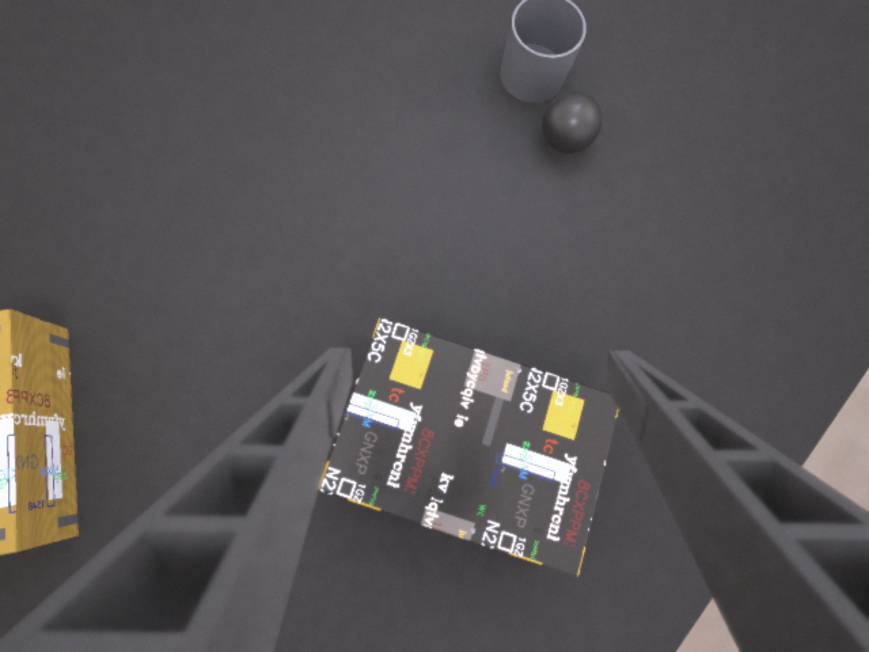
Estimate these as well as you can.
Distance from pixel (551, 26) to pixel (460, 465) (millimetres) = 308
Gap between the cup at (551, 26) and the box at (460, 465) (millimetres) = 197
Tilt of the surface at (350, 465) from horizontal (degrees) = 0
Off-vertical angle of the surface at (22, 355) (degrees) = 0
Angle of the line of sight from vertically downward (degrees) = 13
